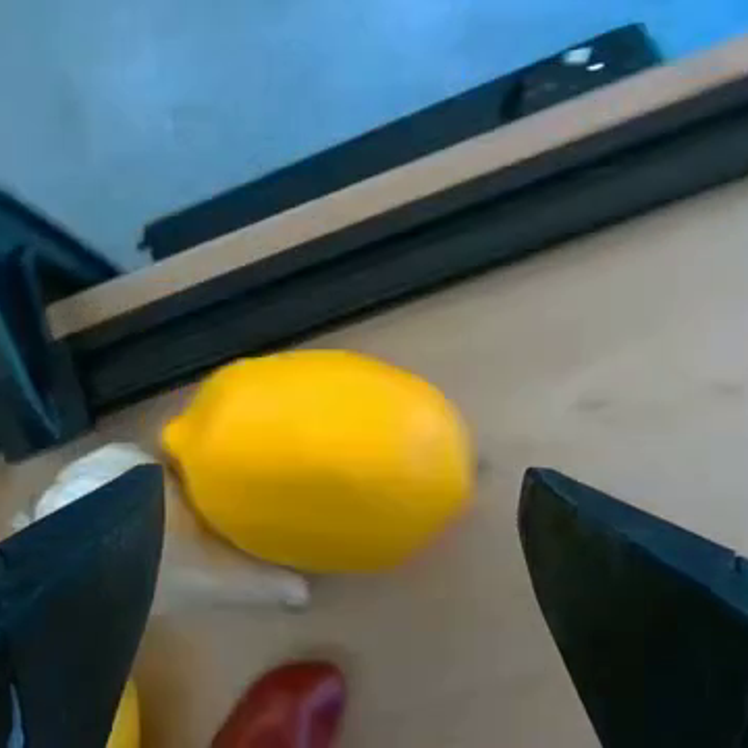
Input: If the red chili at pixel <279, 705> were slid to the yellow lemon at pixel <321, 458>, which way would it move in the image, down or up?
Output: up
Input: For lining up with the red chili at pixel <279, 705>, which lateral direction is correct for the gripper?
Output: left
